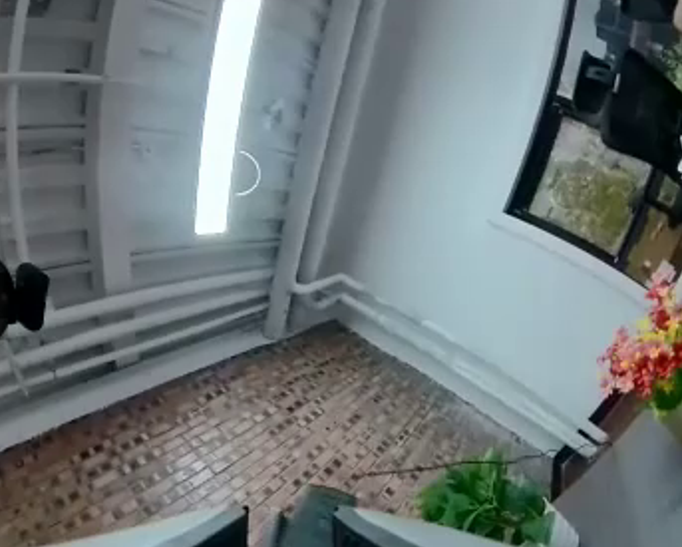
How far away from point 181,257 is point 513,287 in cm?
235.4

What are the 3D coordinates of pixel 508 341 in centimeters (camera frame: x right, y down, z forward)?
(123.0, 43.2, 206.4)

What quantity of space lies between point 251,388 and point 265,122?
158.4 centimetres

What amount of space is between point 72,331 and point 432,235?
97.94 inches

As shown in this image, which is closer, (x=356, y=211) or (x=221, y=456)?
(x=221, y=456)

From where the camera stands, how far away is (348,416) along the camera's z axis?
173.3 centimetres

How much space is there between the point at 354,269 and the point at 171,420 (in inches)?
75.58

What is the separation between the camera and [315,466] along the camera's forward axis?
4.266 feet

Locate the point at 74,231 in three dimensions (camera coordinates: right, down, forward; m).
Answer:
(-1.463, -0.337, 1.347)

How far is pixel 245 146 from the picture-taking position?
84.26 inches

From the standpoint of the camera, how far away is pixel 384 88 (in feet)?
7.979

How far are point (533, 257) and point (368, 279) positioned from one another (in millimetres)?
1282

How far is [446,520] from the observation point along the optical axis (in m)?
0.364

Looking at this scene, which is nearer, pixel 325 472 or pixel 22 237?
pixel 22 237

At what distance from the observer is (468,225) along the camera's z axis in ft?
7.261

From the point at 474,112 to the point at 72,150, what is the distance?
249.7cm

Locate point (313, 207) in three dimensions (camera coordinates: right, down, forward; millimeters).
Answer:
(-196, -484, 2255)

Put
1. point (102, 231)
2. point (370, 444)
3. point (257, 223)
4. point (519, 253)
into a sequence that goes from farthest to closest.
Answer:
point (257, 223), point (519, 253), point (370, 444), point (102, 231)

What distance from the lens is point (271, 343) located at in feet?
7.478

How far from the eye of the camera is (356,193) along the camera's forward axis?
2.653m

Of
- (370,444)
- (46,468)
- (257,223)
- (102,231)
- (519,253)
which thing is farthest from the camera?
(257,223)

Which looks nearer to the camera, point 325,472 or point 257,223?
point 325,472

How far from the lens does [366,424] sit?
170.9 centimetres
